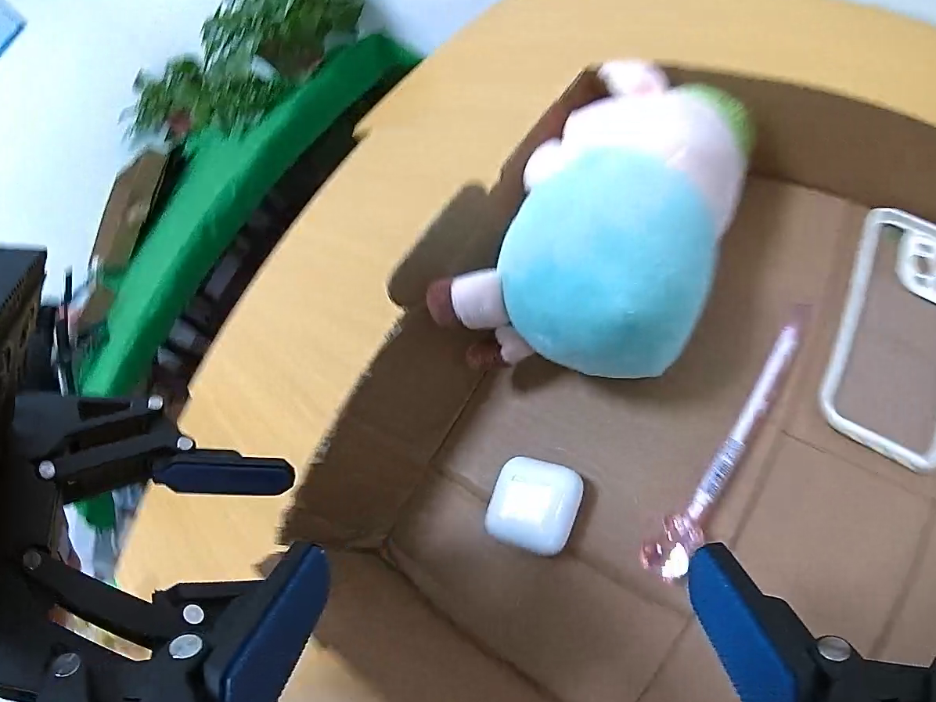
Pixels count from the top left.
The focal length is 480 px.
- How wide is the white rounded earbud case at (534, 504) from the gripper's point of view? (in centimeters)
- Around 4.7 centimeters.
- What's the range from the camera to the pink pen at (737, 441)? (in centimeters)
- Around 22.8 centimeters.
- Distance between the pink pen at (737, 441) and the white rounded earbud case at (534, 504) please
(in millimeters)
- Around 110 millimeters.
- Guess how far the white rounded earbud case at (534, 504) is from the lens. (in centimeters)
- Around 23.9 centimeters.
